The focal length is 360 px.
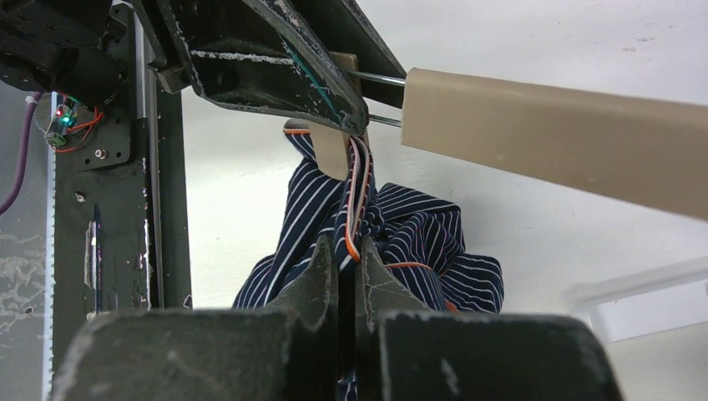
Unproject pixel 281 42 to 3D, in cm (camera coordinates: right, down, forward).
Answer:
(-2.5, -5.7, 12.9)

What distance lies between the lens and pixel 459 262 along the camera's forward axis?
228 mm

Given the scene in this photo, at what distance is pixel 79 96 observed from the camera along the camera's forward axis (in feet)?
1.23

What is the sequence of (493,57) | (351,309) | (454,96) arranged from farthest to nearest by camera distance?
(493,57) > (454,96) > (351,309)

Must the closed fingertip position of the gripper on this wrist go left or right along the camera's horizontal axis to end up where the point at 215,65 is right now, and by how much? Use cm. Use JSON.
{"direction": "left", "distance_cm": 5.5}

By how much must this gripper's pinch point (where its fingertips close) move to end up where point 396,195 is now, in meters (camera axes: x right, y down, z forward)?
(0.032, -0.021, 0.096)

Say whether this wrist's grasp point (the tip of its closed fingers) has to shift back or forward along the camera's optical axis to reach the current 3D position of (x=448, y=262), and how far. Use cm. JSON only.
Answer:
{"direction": "forward", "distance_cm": 7.6}

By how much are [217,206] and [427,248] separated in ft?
0.81

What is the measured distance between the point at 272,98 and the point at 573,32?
319 millimetres

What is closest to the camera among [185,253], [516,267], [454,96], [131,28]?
[454,96]

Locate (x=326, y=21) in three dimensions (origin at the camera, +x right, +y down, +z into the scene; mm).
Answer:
(-10, -72, 144)

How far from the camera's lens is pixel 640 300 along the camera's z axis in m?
0.27

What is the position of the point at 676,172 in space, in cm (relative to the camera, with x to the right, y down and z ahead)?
(9.0, -0.8, 10.0)

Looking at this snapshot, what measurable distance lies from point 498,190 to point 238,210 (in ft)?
0.82

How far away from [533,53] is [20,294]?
587 mm

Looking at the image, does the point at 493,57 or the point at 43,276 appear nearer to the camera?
the point at 493,57

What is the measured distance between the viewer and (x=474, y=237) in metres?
0.32

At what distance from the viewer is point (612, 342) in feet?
0.89

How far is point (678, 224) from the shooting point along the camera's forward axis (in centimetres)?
29.2

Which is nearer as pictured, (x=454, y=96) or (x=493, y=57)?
(x=454, y=96)

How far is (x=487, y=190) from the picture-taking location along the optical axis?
0.32m

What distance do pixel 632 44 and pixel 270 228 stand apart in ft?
1.22

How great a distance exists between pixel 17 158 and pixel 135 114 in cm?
14.0

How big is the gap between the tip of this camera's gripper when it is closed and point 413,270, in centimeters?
4.4

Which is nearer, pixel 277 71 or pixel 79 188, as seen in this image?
pixel 277 71

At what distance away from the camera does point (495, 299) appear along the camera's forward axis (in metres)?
0.22

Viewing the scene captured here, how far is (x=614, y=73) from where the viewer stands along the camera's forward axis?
0.32 meters
